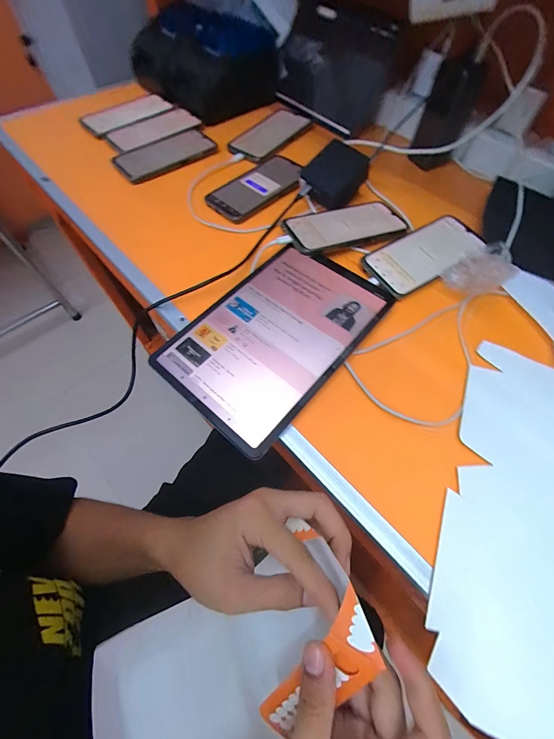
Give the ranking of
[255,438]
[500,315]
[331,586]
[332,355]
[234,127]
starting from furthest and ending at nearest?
[234,127] > [500,315] > [332,355] > [255,438] > [331,586]

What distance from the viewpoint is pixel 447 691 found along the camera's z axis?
0.206 metres

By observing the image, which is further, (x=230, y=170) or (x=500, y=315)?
(x=230, y=170)

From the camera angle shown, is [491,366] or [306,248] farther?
[306,248]

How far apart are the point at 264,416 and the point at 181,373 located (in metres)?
0.102

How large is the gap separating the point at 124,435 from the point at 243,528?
0.572 meters

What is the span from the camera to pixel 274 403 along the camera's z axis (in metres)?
0.299

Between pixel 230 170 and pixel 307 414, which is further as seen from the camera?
pixel 230 170

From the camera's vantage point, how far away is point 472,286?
0.357 meters

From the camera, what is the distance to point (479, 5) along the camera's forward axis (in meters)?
0.312

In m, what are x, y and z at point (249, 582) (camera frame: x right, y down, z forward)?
(-0.018, 0.142, 0.199)

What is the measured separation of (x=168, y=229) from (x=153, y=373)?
72.5 cm

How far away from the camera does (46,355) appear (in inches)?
57.19

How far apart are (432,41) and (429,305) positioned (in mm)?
489

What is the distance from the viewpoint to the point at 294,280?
14.76 inches

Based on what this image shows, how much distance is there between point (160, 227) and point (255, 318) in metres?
1.030

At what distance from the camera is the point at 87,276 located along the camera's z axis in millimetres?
1525

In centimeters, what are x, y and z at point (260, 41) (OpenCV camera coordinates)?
(-3.2, -63.4, 57.9)

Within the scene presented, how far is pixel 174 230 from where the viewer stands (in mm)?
1126

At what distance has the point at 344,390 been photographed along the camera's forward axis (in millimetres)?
306

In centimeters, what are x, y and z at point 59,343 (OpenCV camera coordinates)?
(-107.0, -12.9, 147.3)

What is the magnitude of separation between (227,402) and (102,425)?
0.511 meters

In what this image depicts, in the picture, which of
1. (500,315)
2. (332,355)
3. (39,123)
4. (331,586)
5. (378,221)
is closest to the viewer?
(331,586)
